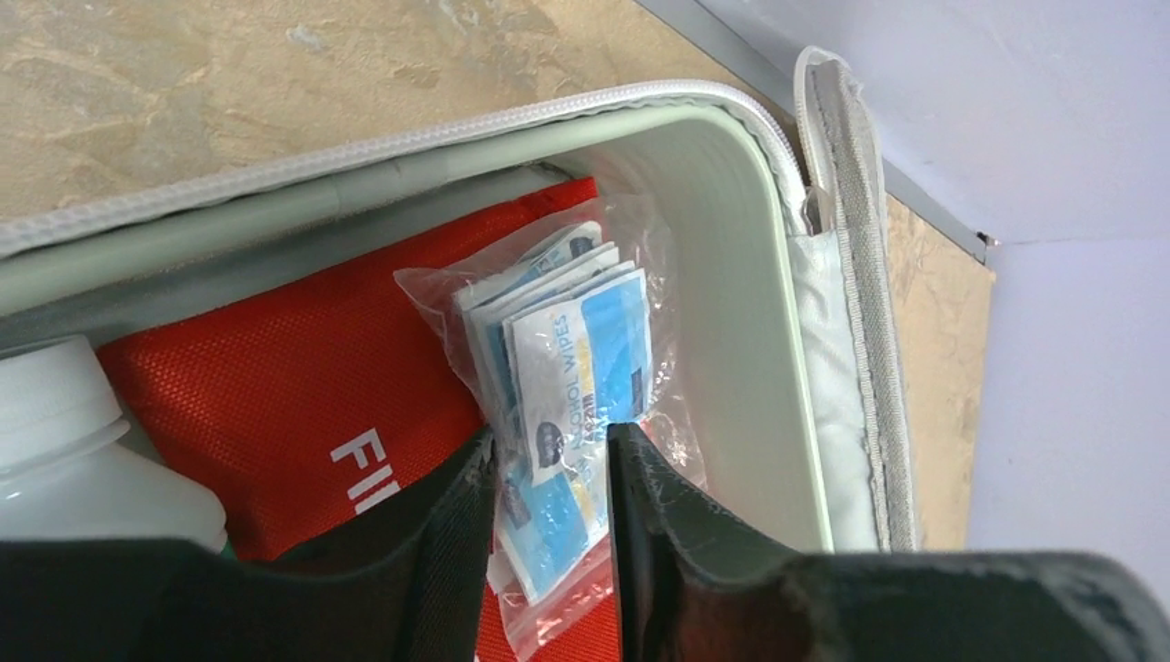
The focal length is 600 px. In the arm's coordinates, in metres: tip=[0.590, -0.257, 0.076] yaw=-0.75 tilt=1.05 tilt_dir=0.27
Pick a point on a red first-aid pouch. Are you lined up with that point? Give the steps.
Red first-aid pouch: at (298, 399)
Where the gripper would land if lowered vertically: (550, 434)
Offset right in the picture: about -0.053 m
Offset up in the picture: about 0.010 m
Picture right, in the arm's axes = (cos(yaw), sin(yaw)) = (cos(-0.75), sin(-0.75)) = (0.732, -0.682)
Picture up, in the arm's axes = (-sin(yaw), cos(yaw)) = (0.682, 0.732)
Move = offset right * picture right + offset up * picture up = -0.053 * (0.732, -0.682) + 0.010 * (0.682, 0.732) = (-0.032, 0.043) m
Target = tip + move = (0.590, -0.257) + (-0.032, 0.043) = (0.558, -0.214) m
Length of the move = sqrt((-0.032)^2 + 0.043^2) = 0.054 m
Lined up (within 0.02 m)? 0.054 >= 0.02, so no
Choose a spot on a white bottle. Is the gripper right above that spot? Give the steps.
White bottle: at (83, 490)
Where the gripper would land if lowered vertically: (550, 434)
Offset right in the picture: about -0.091 m
Offset up in the picture: about -0.001 m
Picture right, in the arm's axes = (cos(yaw), sin(yaw)) = (cos(-0.75), sin(-0.75)) = (0.732, -0.682)
Picture up, in the arm's axes = (-sin(yaw), cos(yaw)) = (0.682, 0.732)
Move = offset right * picture right + offset up * picture up = -0.091 * (0.732, -0.682) + (-0.001) * (0.682, 0.732) = (-0.067, 0.061) m
Target = tip + move = (0.590, -0.257) + (-0.067, 0.061) = (0.523, -0.196) m
Length of the move = sqrt((-0.067)^2 + 0.061^2) = 0.091 m
Lined up (within 0.02 m)? 0.091 >= 0.02, so no
